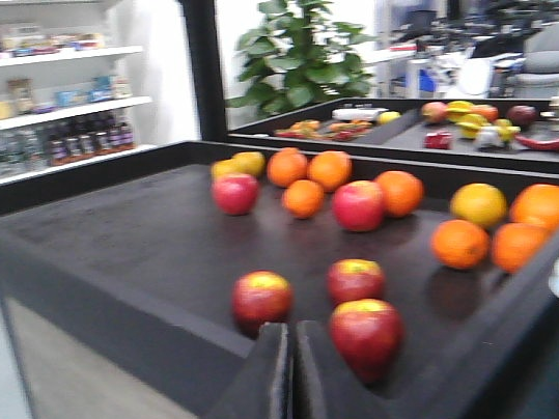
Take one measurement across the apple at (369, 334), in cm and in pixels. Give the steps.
Real size ~ 7.6 cm
Edge pixels: (346, 302), (391, 364)
Size in the image = sqrt((391 - 346)**2 + (364 - 302)**2) = 77 px
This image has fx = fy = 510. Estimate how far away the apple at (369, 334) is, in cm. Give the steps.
Depth = focal length * real size / size in the image = 510 * 7.6 / 77 = 50.3 cm
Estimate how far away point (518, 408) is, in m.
0.47
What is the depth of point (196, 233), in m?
1.01
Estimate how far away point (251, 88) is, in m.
3.11
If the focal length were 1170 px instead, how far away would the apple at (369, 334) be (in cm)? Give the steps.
Depth = focal length * real size / size in the image = 1170 * 7.6 / 77 = 115.5 cm
